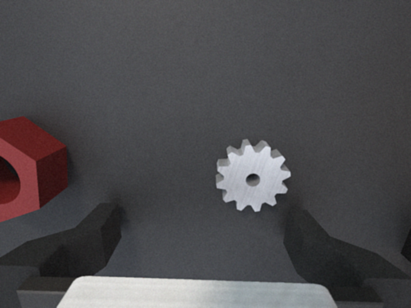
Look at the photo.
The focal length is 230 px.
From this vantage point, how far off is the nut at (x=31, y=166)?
0.090 meters
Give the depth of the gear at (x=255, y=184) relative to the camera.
0.104 meters
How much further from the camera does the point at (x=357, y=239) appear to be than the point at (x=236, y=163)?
0.023 meters
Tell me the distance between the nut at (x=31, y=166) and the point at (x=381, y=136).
0.151 meters
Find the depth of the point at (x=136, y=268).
0.133 meters
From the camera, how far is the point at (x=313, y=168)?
0.109 meters
